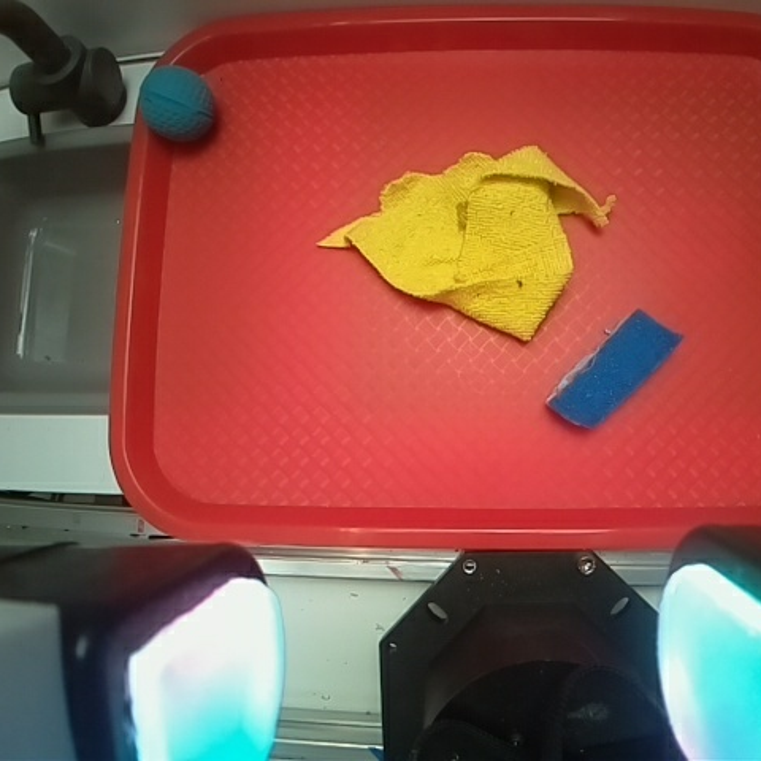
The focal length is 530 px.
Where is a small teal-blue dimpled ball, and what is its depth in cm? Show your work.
Pixel: (179, 103)
Edge pixels: (138, 103), (213, 103)
Apparent size = 213 − 138 = 75 px
Actual size ≈ 4.5 cm
Distance = focal length × actual size ÷ apparent size = 530 × 4.5 ÷ 75 = 31.8 cm
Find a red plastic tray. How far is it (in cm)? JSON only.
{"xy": [493, 514], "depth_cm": 29.5}
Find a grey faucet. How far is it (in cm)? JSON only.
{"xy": [43, 72], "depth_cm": 28.1}
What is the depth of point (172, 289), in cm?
31.6
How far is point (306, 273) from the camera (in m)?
0.313
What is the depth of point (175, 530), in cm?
29.3
